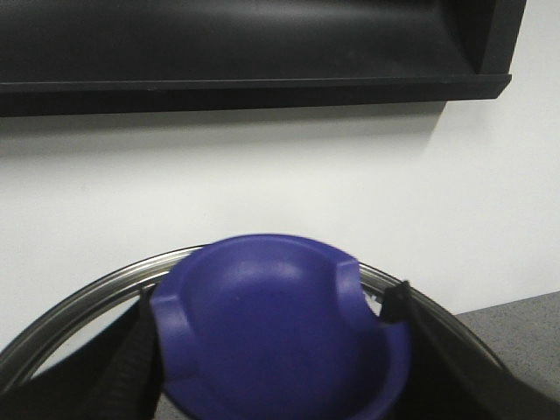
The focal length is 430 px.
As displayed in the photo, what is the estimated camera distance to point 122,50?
29.8cm

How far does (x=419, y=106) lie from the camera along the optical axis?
44.4 centimetres

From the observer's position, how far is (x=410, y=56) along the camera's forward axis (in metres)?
0.374

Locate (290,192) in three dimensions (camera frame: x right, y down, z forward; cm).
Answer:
(1.1, -0.1, 43.6)

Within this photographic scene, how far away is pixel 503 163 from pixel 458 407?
49.8cm

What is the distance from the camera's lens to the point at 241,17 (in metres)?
0.330

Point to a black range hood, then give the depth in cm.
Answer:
[246,45], 32.7 cm

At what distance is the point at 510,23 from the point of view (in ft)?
1.209

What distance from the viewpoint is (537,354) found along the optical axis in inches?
20.85

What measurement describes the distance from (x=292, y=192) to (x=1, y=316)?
0.932 feet

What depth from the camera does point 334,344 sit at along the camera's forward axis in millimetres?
111

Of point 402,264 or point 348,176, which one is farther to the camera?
point 402,264

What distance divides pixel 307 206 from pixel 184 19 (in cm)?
21.6

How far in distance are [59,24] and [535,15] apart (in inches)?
17.21

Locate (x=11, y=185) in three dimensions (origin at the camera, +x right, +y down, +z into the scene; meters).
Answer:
(-0.213, -0.006, 0.345)

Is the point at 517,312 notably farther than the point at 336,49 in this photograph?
Yes

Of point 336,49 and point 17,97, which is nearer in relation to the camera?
point 17,97

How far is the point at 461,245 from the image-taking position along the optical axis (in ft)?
1.768
